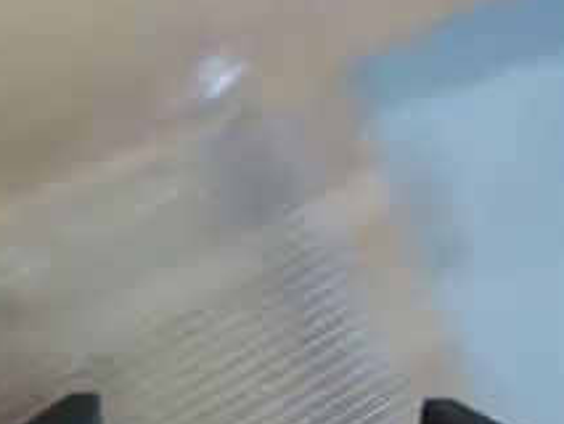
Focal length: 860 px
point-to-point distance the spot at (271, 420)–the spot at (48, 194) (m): 0.07
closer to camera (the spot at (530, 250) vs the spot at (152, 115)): spot at (152, 115)
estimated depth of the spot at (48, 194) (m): 0.17
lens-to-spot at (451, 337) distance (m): 0.21
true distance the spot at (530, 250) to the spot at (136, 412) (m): 0.11
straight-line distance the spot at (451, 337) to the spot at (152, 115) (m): 0.09
